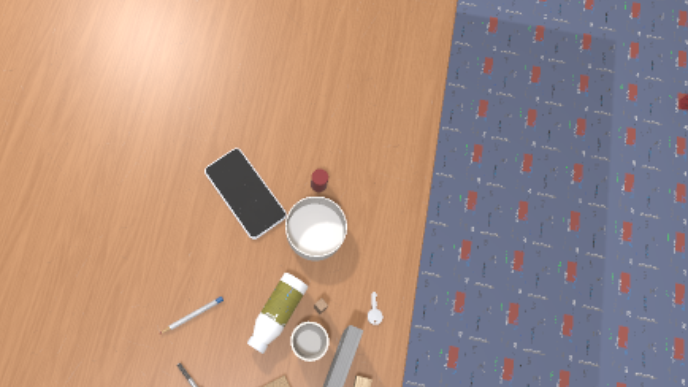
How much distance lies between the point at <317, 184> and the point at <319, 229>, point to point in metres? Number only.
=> 0.077
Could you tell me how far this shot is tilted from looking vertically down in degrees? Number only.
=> 16
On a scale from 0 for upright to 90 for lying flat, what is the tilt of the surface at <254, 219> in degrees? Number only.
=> 90
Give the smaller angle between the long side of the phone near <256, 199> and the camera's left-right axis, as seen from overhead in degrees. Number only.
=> 53
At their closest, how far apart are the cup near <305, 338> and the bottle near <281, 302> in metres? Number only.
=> 0.017
